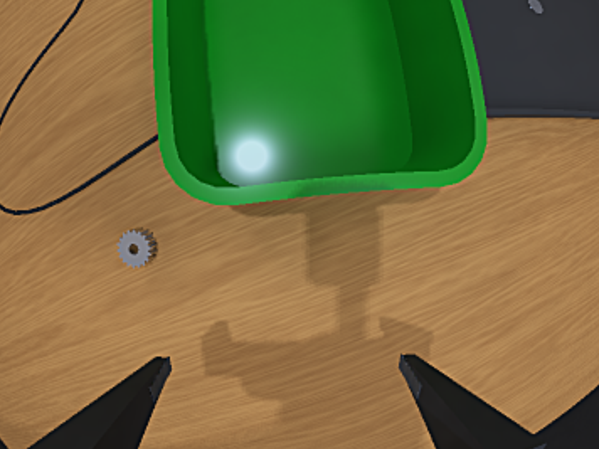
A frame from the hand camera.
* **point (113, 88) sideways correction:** Left: 0.134 meters
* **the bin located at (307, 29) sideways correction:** Right: 0.017 meters
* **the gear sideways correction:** Left: 0.102 meters
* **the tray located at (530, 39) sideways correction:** Right: 0.232 meters
